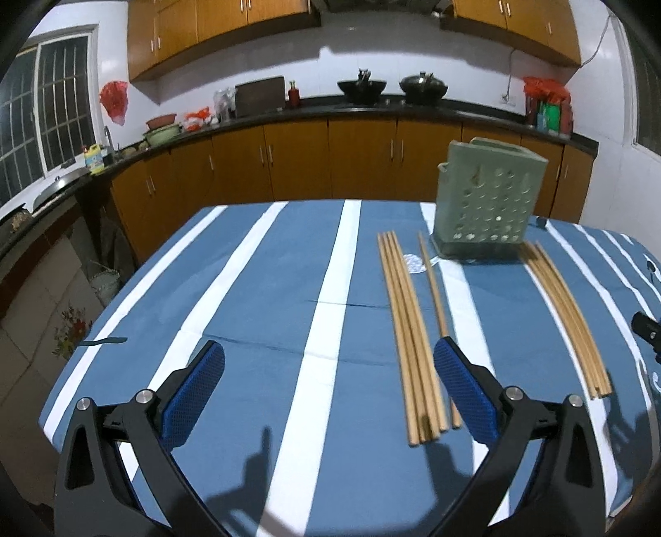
| point (x=300, y=198) depth | 1.55 m |
| point (x=443, y=198) or point (x=352, y=150) nearer camera | point (x=443, y=198) |
| spatial distance point (x=290, y=84) to point (x=141, y=343) | 2.00 m |
